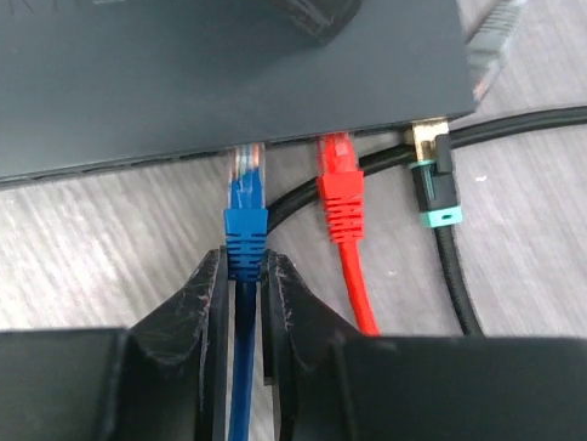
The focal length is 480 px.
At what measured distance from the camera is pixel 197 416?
6.6 centimetres

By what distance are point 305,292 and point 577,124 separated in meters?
0.142

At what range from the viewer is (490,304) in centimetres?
17.9

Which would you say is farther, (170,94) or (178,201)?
(178,201)

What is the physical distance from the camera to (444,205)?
158 millimetres

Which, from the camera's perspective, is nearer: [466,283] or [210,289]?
[210,289]

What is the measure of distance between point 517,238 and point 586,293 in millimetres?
35

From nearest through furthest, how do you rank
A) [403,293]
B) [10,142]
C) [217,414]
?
[217,414] → [10,142] → [403,293]

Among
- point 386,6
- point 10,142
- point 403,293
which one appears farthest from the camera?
point 403,293

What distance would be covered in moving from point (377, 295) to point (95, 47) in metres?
0.121

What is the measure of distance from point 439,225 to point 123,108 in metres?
0.106

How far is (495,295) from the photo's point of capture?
180mm

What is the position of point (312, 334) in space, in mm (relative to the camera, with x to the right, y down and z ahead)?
(3, 20, 83)

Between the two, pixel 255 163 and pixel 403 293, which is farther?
pixel 403 293

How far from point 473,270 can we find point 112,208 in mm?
130

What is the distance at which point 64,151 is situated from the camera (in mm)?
126

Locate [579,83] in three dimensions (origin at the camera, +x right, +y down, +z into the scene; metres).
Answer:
(0.110, -0.053, 0.189)

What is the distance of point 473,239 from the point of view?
0.178 metres

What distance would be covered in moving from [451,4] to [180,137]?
0.312 ft

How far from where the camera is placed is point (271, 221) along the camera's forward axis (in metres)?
0.159

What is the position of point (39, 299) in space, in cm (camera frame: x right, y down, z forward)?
(-8.2, 2.5, 14.7)

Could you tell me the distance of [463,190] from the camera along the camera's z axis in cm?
17.8

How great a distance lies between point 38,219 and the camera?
14.7 centimetres
